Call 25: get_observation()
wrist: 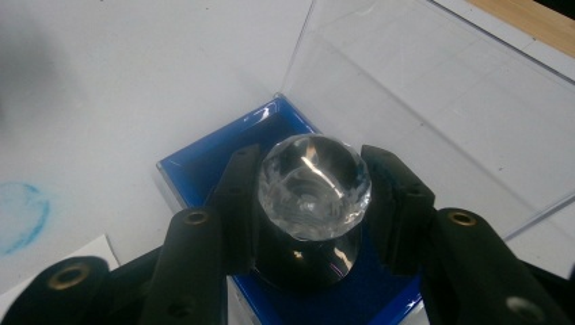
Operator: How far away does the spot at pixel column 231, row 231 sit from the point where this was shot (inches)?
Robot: 3.1 in.
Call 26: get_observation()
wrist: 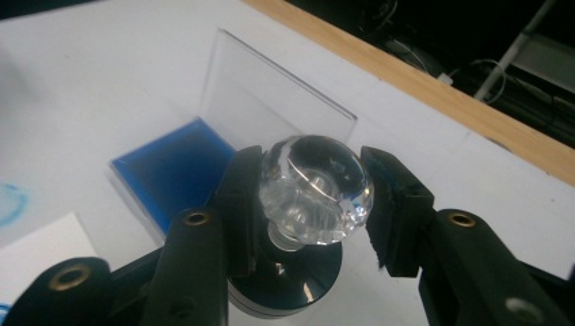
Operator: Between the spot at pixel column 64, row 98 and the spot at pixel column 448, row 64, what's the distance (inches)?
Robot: 71.5 in.
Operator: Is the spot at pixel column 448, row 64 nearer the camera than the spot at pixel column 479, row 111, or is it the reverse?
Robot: The spot at pixel column 479, row 111.
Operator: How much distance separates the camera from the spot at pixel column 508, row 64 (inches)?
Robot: 52.8 in.
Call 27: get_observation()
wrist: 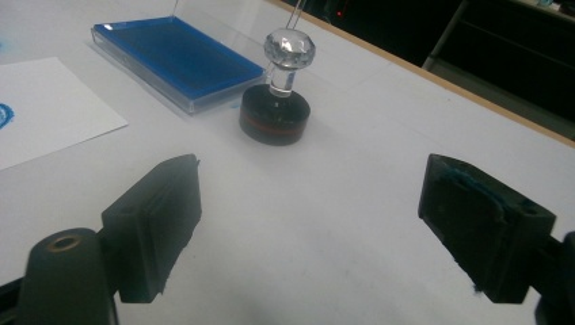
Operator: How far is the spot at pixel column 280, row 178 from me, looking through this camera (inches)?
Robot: 7.8 in.
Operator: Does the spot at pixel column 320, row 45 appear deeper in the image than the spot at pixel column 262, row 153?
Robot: Yes.
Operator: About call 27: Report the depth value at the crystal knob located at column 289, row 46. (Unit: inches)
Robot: 7.4 in.
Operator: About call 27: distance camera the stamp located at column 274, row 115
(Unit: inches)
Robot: 8.2 in.
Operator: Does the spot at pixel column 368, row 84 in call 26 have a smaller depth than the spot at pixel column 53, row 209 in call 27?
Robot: No.
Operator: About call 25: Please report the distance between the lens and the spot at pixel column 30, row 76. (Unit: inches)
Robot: 8.4 in.
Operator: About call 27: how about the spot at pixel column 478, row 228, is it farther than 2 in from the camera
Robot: Yes.
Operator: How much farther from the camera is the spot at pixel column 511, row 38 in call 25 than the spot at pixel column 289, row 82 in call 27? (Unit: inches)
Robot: 1.6 in.
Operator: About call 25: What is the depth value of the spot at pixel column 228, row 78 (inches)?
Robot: 8.5 in.
